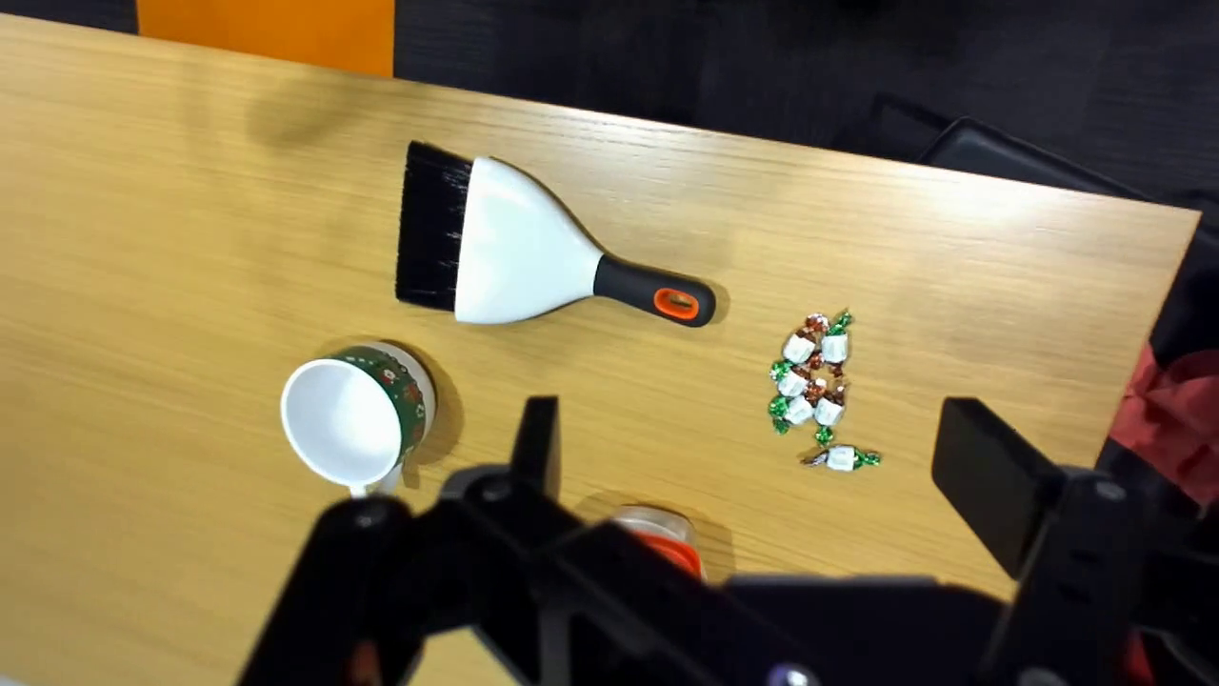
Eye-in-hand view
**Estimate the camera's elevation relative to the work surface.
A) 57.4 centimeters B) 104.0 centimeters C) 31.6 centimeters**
A)

